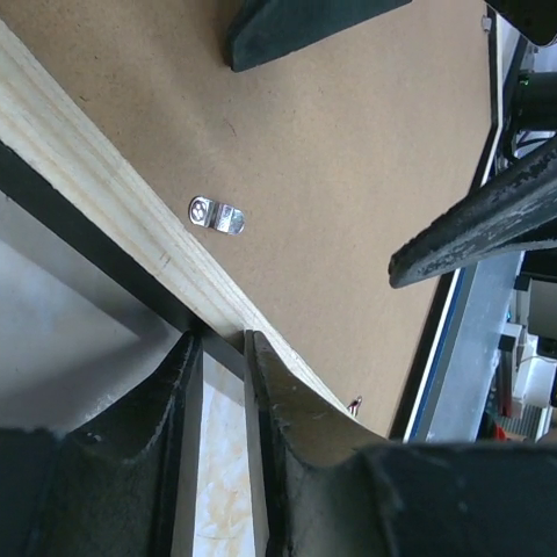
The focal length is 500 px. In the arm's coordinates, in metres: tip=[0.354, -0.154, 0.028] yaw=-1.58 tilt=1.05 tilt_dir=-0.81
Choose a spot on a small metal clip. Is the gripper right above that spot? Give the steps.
Small metal clip: pixel (216, 215)
Going straight down, the gripper lands at: (223, 343)
Offset right in the picture ≈ 0.001 m
Offset up in the picture ≈ 0.038 m
Picture right, in the arm's axes = (cos(yaw), sin(yaw)) = (cos(-1.58), sin(-1.58)) = (-0.009, -1.000)
Picture up, in the arm's axes = (-sin(yaw), cos(yaw)) = (1.000, -0.009)
Move = offset right × picture right + offset up × picture up = 0.001 × (-0.009, -1.000) + 0.038 × (1.000, -0.009) = (0.038, -0.001) m
New position = tip + move = (0.354, -0.154) + (0.038, -0.001) = (0.392, -0.155) m
Length of the move = √(0.038² + (-0.001)²) = 0.038 m
Lined up (within 0.02 m)? 0.038 ≥ 0.02, so no
